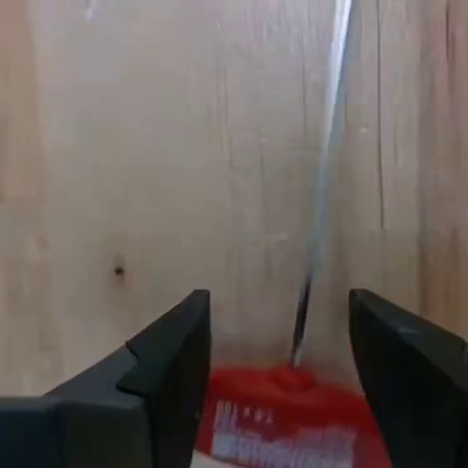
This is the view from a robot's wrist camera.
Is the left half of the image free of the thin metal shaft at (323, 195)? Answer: yes
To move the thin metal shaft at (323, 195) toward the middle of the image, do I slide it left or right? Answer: left
